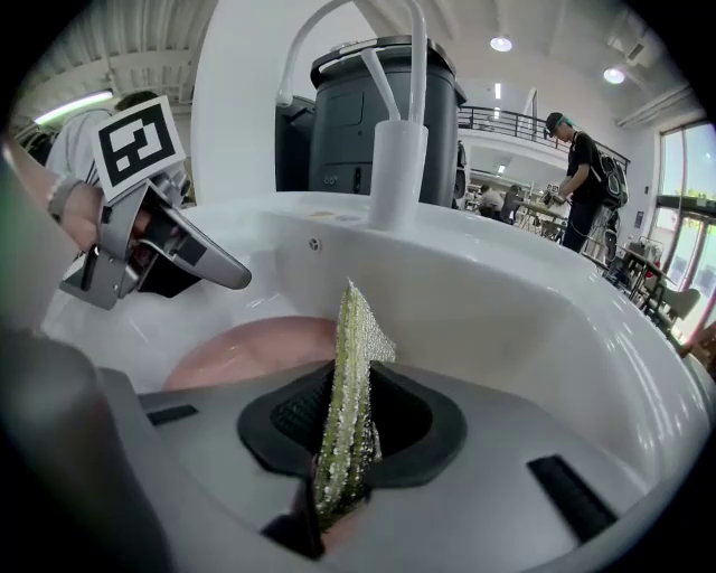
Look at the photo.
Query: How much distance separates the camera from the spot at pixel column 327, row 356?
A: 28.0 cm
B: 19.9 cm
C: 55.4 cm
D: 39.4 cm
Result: B
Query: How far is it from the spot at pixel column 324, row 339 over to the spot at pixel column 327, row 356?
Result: 2.2 cm
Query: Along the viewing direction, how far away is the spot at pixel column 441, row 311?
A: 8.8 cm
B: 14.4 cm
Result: B
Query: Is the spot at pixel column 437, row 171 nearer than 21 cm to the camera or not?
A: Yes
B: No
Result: B
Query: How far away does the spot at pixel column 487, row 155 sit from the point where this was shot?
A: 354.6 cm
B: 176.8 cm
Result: A
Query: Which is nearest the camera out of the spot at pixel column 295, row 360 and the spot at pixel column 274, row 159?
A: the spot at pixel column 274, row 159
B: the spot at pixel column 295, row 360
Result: B
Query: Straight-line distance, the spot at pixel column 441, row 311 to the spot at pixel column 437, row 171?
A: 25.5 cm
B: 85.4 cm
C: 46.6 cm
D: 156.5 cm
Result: C
